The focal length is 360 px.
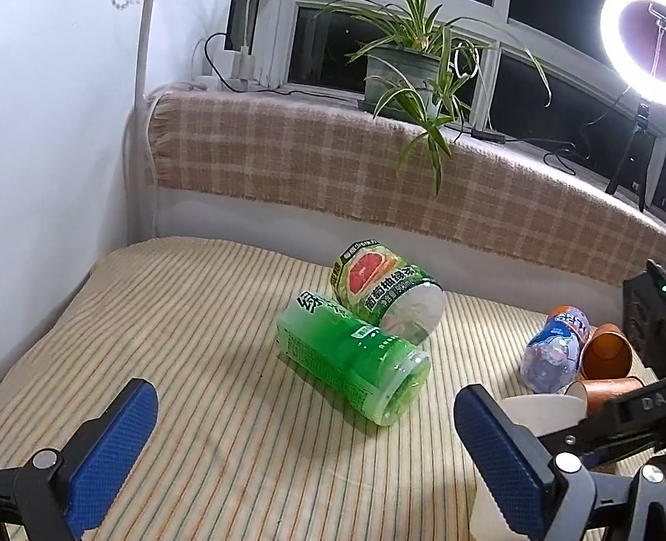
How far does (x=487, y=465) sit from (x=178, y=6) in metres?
0.61

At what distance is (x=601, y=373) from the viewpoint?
352mm

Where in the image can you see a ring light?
(658, 43)

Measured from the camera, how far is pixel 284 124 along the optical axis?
409mm

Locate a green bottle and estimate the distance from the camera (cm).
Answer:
[352,363], 24.4 cm

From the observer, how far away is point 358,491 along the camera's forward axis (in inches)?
8.04

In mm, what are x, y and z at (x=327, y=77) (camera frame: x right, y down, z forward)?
(-8, -639, 1065)

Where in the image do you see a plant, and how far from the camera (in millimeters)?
(410, 67), 469 millimeters

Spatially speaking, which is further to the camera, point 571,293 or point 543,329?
point 571,293

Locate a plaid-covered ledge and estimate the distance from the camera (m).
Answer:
(358,160), 0.427 m

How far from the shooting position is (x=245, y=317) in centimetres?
33.8

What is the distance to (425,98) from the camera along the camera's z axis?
1.237 ft

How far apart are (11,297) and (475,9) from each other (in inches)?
51.51

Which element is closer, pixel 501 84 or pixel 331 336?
pixel 331 336

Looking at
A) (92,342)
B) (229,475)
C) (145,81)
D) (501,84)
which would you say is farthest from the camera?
(501,84)

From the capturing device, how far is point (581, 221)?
1.417 ft

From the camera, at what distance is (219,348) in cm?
29.3

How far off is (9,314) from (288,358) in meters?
0.28

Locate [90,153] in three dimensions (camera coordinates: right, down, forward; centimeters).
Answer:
(-27.9, -14.2, 33.3)

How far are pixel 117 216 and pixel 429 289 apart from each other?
0.41 meters

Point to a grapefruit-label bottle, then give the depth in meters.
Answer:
[385,287], 0.299 meters

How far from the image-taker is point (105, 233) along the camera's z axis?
404 mm
